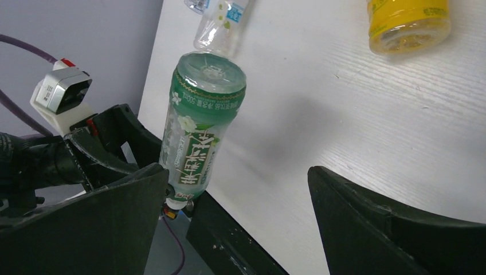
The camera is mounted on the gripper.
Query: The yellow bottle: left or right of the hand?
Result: right
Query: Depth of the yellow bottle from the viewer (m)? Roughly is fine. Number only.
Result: 0.22
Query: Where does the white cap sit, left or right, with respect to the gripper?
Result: left
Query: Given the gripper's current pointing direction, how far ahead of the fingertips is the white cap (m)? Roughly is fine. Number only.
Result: 0.04
